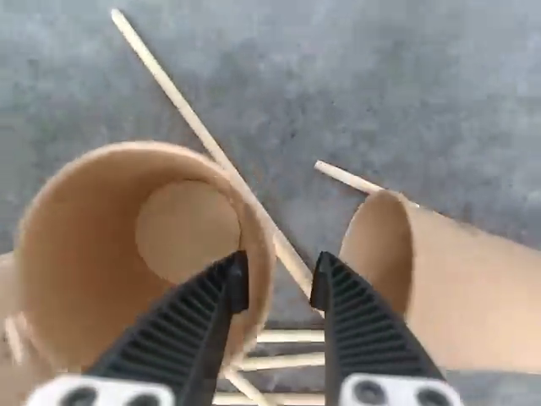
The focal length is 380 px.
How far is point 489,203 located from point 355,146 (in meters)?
0.074

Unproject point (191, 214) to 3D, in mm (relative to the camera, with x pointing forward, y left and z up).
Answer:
(194, 38, -8)

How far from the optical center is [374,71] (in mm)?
191

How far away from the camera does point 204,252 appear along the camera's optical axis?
0.196 metres

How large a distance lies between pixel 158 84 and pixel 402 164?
5.09 inches

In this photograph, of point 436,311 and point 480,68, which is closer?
point 436,311

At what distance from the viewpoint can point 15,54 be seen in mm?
192

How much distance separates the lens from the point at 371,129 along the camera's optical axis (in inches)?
7.60

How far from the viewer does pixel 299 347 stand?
0.203 meters

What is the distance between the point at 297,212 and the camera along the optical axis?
0.197 m

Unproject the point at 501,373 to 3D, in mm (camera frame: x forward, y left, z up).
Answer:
(204, -126, -93)

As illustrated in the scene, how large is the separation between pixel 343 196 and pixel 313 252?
0.033 meters

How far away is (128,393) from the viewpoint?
7.2 centimetres

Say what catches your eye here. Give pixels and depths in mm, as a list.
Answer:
- paper cup (127, 254): 182 mm

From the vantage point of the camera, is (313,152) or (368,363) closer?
(368,363)

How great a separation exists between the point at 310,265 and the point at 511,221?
0.343ft

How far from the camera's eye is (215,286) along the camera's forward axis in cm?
11.2

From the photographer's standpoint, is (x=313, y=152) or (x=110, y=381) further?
(x=313, y=152)
